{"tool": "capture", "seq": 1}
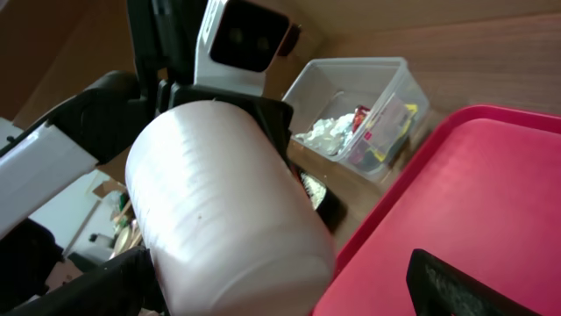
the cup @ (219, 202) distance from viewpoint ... 91 mm
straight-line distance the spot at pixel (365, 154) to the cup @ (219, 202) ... 369 mm
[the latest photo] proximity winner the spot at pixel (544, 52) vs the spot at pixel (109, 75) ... The spot at pixel (109, 75)
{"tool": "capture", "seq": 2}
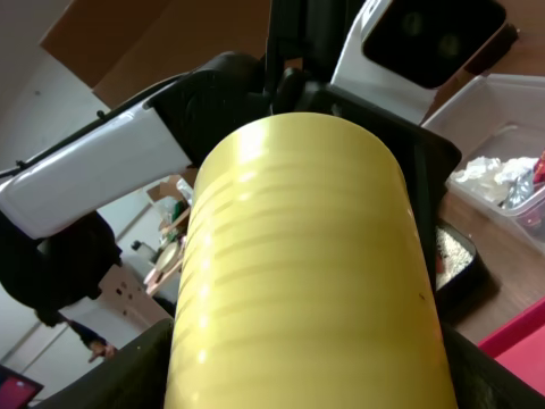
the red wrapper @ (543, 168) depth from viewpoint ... 422 mm
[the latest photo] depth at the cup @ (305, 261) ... 76 mm
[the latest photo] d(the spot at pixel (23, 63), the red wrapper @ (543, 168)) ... 2740 mm
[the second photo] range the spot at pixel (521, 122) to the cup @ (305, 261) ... 642 mm
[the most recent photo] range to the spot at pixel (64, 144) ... 307 mm
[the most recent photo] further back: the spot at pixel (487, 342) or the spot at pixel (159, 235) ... The spot at pixel (159, 235)
